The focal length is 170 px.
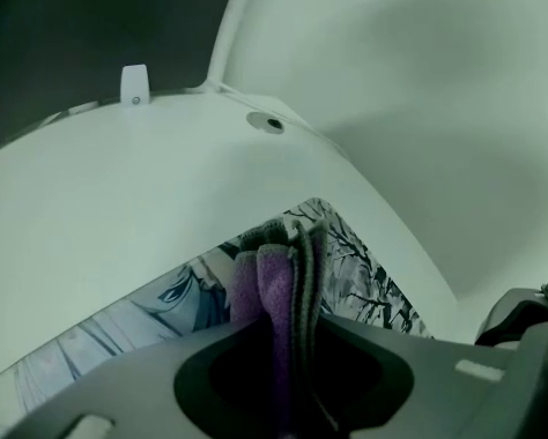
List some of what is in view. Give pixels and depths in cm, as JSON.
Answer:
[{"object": "purple cloth", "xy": [276, 289], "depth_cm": 9.0}]

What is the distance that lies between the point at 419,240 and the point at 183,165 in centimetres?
40.4

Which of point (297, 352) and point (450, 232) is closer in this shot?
point (297, 352)

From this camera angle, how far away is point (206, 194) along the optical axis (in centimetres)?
15.8

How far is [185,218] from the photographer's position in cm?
13.7

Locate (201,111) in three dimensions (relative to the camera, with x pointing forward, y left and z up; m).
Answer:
(0.236, 0.110, 0.164)

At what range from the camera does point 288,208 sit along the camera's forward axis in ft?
0.601

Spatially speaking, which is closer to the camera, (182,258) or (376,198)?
(182,258)

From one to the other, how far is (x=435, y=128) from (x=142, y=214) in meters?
0.409

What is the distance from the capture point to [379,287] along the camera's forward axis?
0.167 metres

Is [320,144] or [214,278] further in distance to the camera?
[320,144]

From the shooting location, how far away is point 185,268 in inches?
4.56

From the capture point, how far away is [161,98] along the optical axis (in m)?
0.225

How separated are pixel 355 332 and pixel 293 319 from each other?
32mm

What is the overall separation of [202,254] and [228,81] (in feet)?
1.542

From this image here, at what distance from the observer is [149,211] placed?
129mm

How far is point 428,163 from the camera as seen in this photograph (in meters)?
0.236

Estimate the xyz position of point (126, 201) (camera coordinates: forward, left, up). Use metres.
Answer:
(0.126, 0.124, 0.017)
